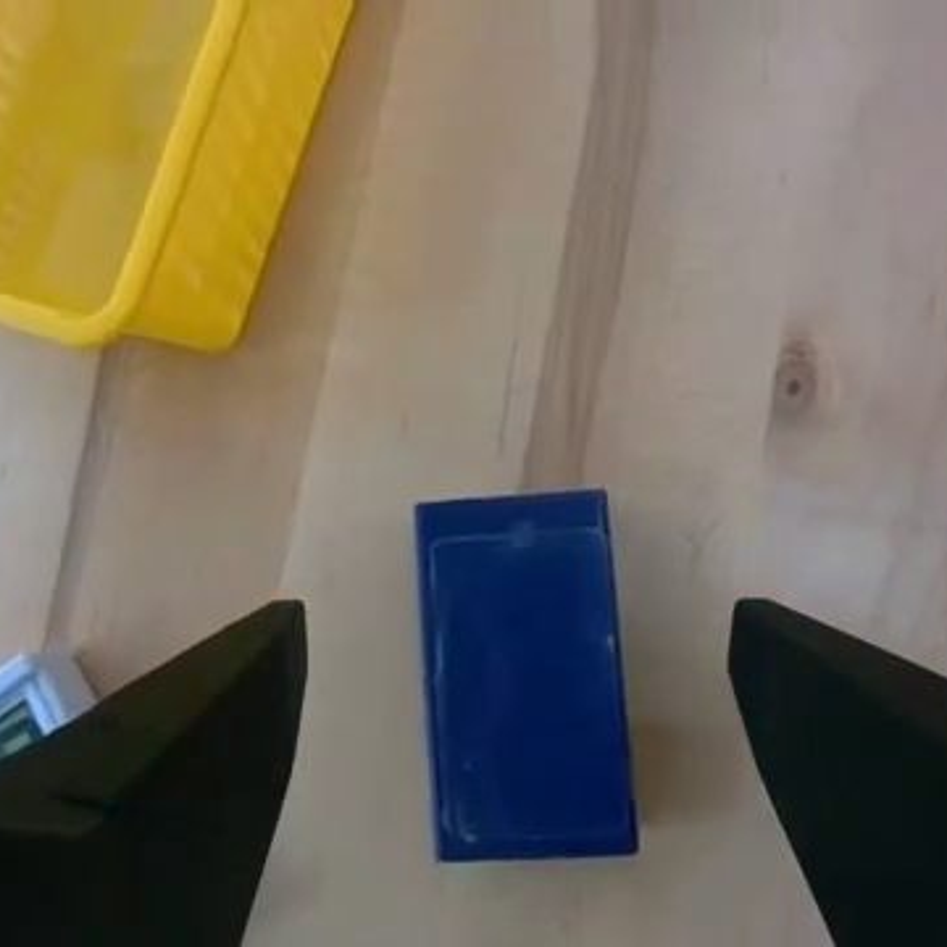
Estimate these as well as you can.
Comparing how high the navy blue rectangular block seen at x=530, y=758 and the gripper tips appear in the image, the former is lower.
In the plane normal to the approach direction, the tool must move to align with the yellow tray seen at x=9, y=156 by 10.7cm left and 5.9cm up.
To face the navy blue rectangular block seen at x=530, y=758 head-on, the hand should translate 0.3cm right and 3.4cm down.
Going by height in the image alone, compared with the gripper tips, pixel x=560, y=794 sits lower.
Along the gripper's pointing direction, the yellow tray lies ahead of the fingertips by 10.3cm.
